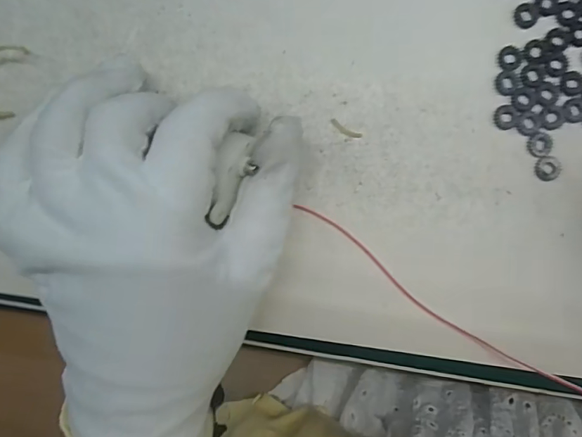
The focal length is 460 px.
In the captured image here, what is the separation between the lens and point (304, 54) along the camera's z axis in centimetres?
20.6

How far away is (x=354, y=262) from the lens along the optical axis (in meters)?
0.205

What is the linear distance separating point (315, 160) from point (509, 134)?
86 millimetres

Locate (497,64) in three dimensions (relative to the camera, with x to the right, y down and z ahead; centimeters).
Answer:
(9.0, -6.7, 20.6)

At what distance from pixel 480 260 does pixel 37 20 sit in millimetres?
223

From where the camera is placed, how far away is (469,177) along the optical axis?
0.677ft

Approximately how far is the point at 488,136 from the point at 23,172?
0.622ft

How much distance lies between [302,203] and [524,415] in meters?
0.186

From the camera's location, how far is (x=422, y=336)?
0.205m

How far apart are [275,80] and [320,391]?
24.5 cm

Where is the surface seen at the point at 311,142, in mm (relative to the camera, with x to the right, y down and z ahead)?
(9, -34, 208)

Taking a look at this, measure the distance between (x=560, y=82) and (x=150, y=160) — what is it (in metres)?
0.177

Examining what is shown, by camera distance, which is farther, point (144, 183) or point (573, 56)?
point (573, 56)

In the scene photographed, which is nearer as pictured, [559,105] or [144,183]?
[144,183]

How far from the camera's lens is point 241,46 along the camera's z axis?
0.207 metres

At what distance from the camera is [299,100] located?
20.8cm

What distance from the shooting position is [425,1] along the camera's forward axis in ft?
0.676

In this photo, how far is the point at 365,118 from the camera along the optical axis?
0.208m

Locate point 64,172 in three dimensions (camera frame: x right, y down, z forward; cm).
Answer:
(-8.0, -1.6, 16.4)

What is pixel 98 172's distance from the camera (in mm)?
161
